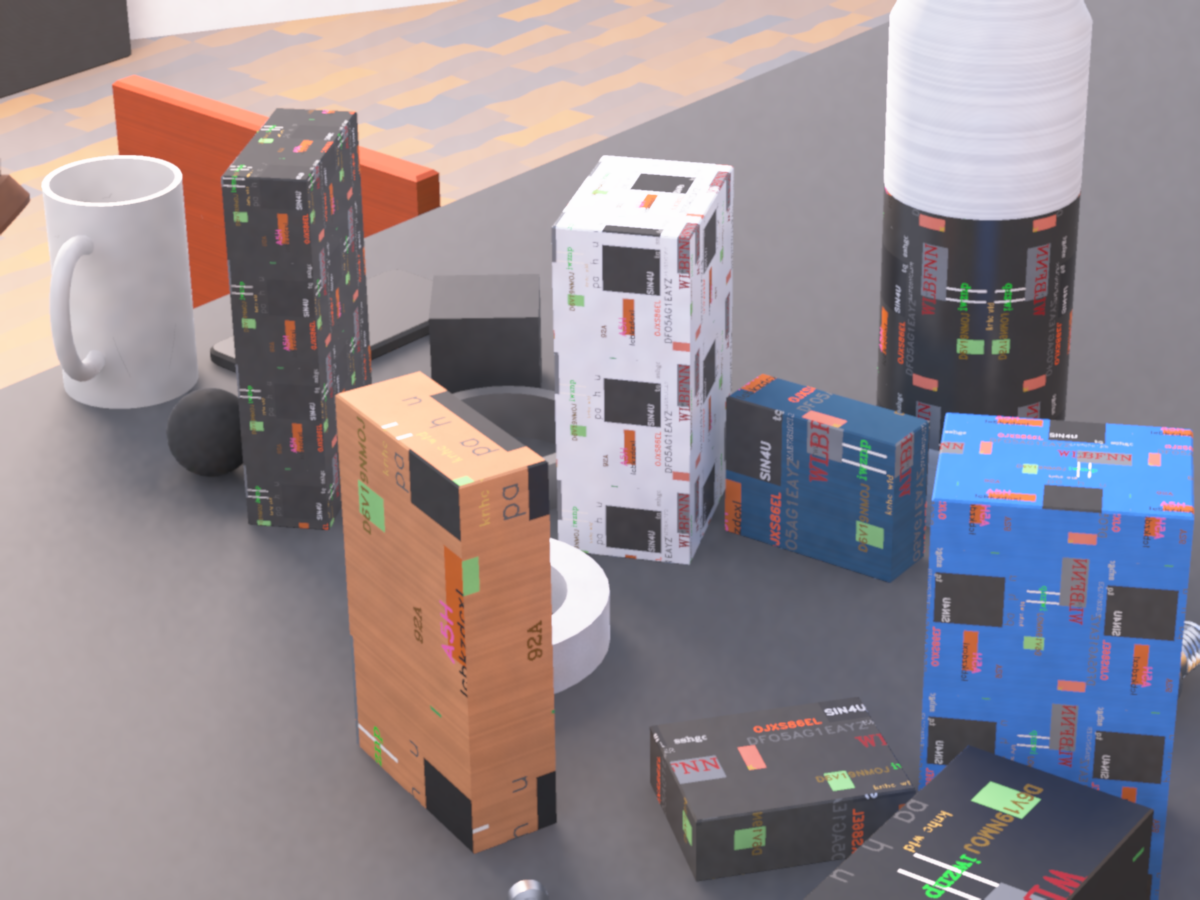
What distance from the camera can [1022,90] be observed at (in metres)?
1.188

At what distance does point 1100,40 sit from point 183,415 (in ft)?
2.785

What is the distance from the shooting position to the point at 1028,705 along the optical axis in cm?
99.6

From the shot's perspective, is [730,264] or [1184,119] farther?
[1184,119]

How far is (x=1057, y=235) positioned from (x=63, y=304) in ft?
1.577

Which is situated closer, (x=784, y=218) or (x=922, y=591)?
(x=922, y=591)

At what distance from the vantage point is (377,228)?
268.7 cm

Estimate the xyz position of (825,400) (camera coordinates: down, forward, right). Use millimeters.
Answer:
(-22, 1250, 102)

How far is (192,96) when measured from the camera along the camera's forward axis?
9.316 ft

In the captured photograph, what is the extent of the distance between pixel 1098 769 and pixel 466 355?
1.582ft

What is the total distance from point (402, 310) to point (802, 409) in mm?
328

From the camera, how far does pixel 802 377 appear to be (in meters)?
1.436

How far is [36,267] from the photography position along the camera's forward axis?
3652mm

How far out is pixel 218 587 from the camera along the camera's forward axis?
124.6 centimetres

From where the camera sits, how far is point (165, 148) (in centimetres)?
286.6

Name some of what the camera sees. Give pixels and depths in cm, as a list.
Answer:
- mug (120, 281): 138.2 cm

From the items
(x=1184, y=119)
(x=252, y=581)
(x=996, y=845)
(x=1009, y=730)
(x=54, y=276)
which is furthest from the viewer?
(x=1184, y=119)

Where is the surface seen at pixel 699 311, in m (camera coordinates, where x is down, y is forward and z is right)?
(-0.061, 1.222, 0.044)
